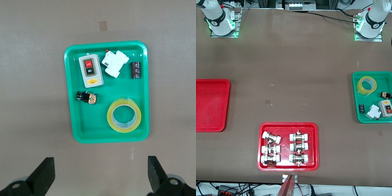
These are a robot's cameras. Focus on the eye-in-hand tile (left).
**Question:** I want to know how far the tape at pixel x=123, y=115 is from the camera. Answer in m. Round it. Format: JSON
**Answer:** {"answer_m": 0.55}

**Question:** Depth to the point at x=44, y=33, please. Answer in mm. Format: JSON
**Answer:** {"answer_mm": 534}

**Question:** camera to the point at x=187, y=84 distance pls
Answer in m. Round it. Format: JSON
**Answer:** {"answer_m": 0.50}

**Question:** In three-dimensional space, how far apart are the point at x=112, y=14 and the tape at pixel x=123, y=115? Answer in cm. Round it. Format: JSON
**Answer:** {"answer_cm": 33}

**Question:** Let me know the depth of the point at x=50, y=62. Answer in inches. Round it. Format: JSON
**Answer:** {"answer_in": 22}

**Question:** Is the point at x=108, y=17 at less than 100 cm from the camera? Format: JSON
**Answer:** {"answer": true}

